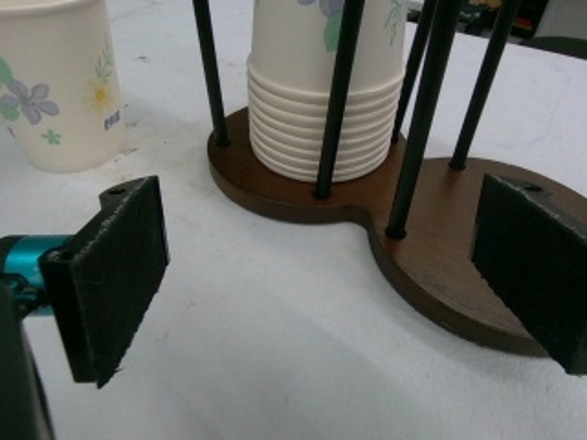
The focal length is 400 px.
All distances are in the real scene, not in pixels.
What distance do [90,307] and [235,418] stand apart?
69mm

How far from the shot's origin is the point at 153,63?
0.318 meters

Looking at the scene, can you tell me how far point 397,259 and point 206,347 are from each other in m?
0.077

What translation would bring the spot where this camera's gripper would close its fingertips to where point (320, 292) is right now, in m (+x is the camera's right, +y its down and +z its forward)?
(0.003, 0.020, 0.041)

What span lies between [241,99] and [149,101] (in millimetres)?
62

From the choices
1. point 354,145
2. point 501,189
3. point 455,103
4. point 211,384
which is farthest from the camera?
point 455,103

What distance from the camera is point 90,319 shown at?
69 millimetres

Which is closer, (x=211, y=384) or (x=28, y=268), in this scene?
(x=28, y=268)

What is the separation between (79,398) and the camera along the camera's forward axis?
0.121 m

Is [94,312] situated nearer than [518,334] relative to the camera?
Yes

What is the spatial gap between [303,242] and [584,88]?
0.909 feet

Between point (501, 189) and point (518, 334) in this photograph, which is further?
point (518, 334)

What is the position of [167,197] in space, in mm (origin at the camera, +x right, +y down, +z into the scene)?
(-61, -11, 193)

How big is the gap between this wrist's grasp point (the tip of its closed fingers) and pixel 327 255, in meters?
0.057

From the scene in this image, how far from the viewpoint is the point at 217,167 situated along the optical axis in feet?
0.634

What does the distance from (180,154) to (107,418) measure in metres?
0.142

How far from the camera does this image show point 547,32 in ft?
4.722

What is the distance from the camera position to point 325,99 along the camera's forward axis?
6.26 inches

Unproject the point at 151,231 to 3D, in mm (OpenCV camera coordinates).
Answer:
(-35, 3, 98)

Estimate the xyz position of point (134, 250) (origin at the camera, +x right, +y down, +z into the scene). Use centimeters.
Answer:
(-3.5, 0.7, 8.8)

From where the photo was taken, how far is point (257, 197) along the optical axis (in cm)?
17.9

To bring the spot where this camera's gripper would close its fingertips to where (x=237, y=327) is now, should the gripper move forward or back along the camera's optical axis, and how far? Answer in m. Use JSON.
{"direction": "forward", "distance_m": 0.029}

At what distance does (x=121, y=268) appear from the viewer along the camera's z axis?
0.266ft

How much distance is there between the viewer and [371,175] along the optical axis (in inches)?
7.56

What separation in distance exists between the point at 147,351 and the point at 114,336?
0.202 ft

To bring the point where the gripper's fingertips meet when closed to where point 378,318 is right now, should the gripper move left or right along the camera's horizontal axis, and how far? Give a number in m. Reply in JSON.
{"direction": "right", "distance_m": 0.024}

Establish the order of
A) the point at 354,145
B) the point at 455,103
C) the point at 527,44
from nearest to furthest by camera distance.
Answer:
the point at 354,145
the point at 455,103
the point at 527,44
